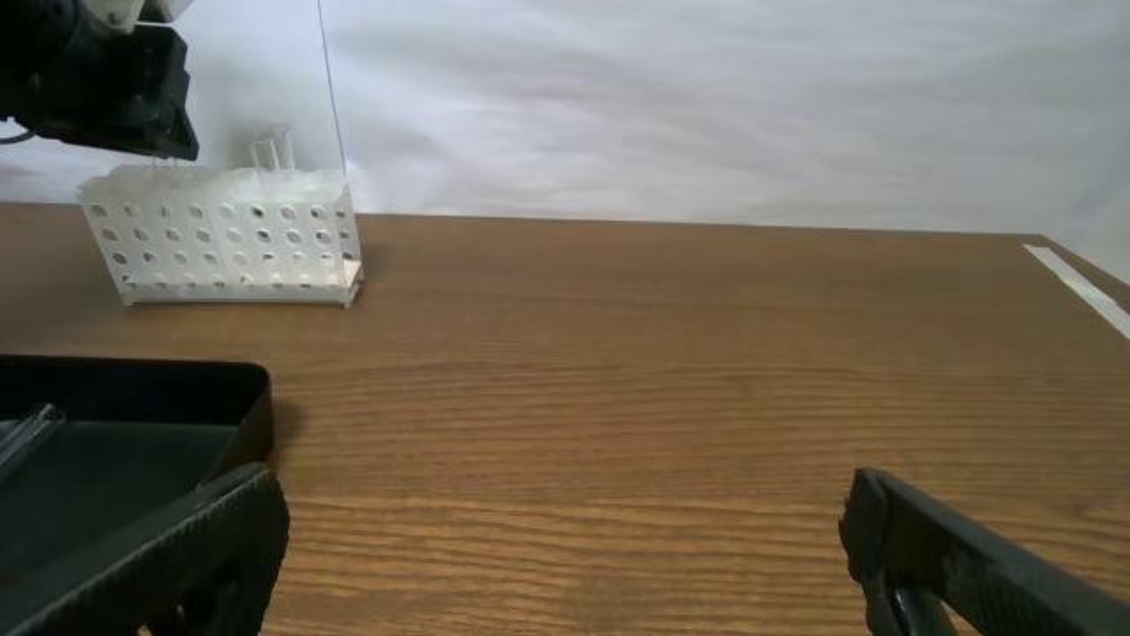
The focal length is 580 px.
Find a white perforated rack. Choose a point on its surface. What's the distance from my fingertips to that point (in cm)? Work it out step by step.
Where the fingertips would meet: pixel (564, 501), depth: about 9.9 cm
White perforated rack: pixel (214, 235), depth: about 42.9 cm
Forward = object depth - fingertip depth = 42.9 - 9.9 = 33.0 cm
Right of the fingertips: about -26.0 cm
Down from the fingertips: about -9.6 cm
Straight-line distance = sqrt(forward^2 + right^2 + down^2) = sqrt(33.0^2 + (-26.0)^2 + (-9.6)^2) = 43.1 cm
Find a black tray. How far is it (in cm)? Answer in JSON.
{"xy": [166, 417], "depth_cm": 34.0}
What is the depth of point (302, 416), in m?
0.353
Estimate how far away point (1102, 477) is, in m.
0.335
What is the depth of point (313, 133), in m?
0.580
